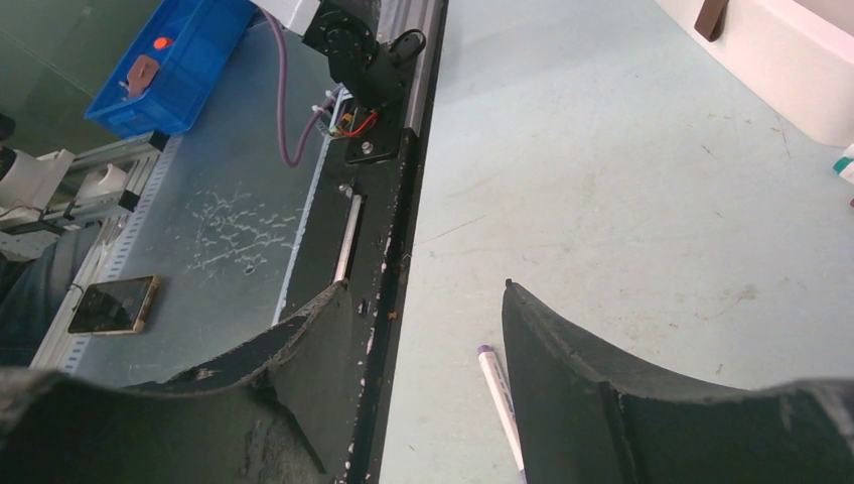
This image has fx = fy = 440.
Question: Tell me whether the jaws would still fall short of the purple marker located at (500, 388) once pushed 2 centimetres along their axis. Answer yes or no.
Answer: yes

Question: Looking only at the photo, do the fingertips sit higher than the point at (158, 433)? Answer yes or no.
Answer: Yes.

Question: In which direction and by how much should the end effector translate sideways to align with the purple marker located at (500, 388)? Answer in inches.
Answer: Approximately 2.1 inches right.

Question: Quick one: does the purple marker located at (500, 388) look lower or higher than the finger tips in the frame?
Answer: The purple marker located at (500, 388) is lower in the frame.

